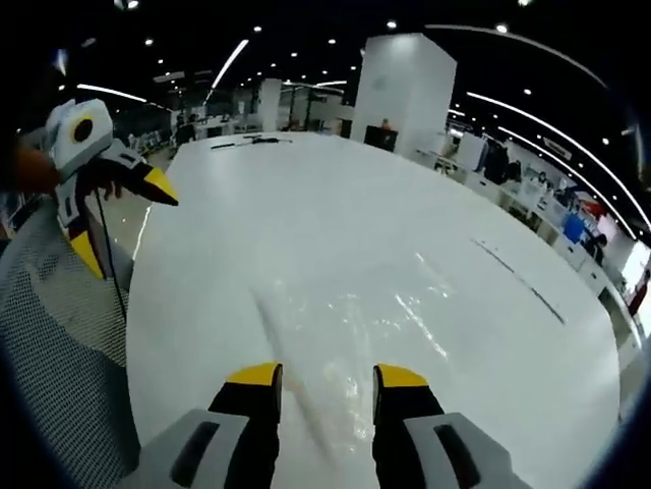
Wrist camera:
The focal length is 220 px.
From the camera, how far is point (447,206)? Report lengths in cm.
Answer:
From the lens, point (447,206) is about 53.1 centimeters away.
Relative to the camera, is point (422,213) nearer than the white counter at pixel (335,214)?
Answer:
No.
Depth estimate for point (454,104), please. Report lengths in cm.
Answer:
In this image, the depth of point (454,104) is roughly 340.5 centimeters.
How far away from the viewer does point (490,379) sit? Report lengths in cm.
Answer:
From the lens, point (490,379) is about 14.7 centimeters away.
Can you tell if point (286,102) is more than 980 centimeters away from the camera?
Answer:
No.
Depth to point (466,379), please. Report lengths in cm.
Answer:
Relative to the camera, point (466,379) sits at a depth of 15.1 centimeters.
